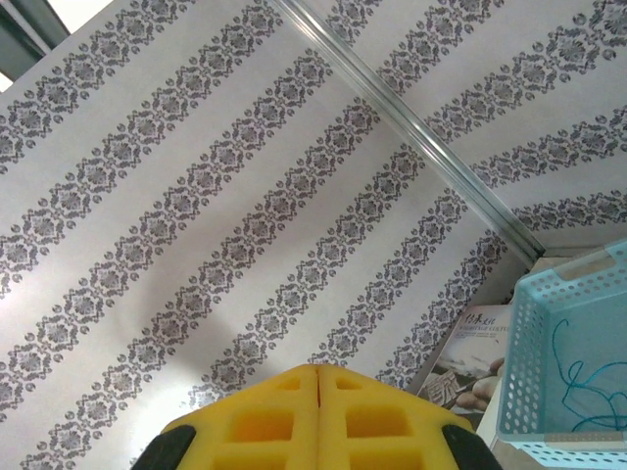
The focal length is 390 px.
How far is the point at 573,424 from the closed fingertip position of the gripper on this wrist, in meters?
0.568

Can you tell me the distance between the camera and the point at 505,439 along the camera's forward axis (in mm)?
470

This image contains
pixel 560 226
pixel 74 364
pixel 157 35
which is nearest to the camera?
pixel 74 364

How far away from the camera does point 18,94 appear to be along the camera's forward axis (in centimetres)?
62.6

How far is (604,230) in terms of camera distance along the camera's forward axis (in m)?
0.676

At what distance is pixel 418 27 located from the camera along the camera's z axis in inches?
23.84

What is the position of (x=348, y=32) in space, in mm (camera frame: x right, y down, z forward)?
(65, -387, 718)

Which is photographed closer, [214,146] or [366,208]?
[214,146]

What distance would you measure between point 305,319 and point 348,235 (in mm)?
185

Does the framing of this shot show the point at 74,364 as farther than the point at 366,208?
No

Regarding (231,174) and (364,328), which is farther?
(364,328)

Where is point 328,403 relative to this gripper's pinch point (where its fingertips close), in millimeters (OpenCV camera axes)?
(2, -5, -23)

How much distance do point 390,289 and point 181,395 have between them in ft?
1.447

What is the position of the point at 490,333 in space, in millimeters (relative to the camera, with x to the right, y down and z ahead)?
(319, 171, 693)

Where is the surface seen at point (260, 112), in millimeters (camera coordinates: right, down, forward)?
(-102, -242, 732)

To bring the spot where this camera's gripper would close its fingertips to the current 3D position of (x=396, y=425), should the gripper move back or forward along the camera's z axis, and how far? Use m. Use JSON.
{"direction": "back", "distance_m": 0.023}

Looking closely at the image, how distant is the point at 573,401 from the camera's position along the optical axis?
0.519 meters

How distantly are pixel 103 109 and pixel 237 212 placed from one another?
0.289 m

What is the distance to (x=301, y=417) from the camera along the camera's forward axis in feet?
0.218

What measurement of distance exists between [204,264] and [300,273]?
0.587 feet

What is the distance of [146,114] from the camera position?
679mm

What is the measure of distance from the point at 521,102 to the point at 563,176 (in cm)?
15.8

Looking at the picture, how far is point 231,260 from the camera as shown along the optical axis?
71.1cm

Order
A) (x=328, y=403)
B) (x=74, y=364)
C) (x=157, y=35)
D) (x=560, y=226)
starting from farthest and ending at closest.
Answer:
(x=560, y=226)
(x=157, y=35)
(x=74, y=364)
(x=328, y=403)

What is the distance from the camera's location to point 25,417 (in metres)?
0.622

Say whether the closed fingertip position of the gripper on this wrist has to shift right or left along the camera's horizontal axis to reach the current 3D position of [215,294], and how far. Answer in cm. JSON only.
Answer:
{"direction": "left", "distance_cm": 18.0}

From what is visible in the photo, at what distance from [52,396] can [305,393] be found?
0.742 meters
